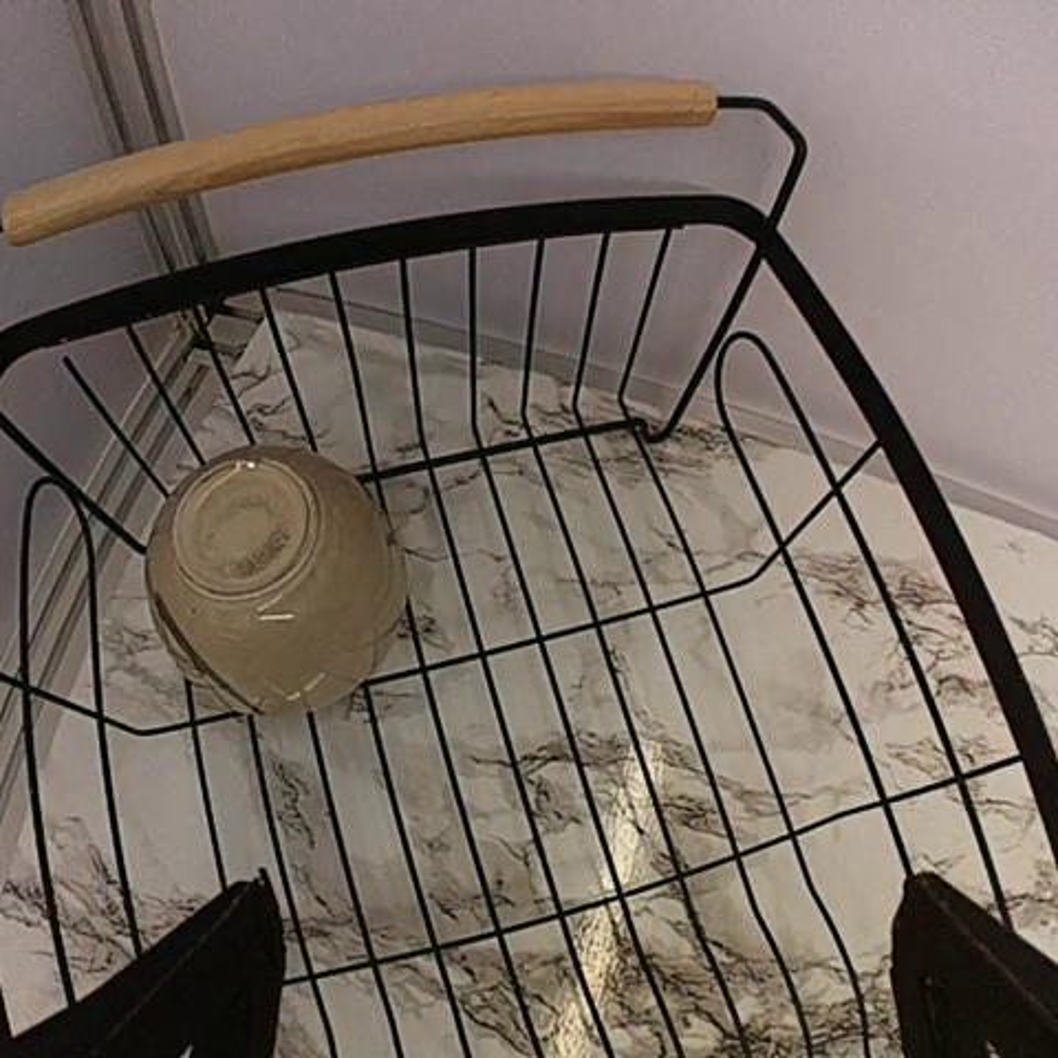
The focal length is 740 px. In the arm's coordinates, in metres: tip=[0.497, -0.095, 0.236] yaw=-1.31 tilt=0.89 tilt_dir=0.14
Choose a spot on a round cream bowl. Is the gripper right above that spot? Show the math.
Round cream bowl: at (272, 571)
Spot straight below the gripper: (509, 897)
Error right in the picture ≈ -0.093 m
Error up in the picture ≈ 0.110 m
Picture right, in the arm's axes = (cos(yaw), sin(yaw)) = (cos(-1.31), sin(-1.31)) = (0.258, -0.966)
Picture up, in the arm's axes = (-sin(yaw), cos(yaw)) = (0.966, 0.258)
Move = error right * picture right + error up * picture up = -0.093 * (0.258, -0.966) + 0.110 * (0.966, 0.258) = (0.082, 0.118) m
New position = tip + move = (0.497, -0.095) + (0.082, 0.118) = (0.579, 0.023) m
Length of the move = sqrt(0.082^2 + 0.118^2) = 0.144 m
Lined up (within 0.02 m)? 0.144 >= 0.02, so no
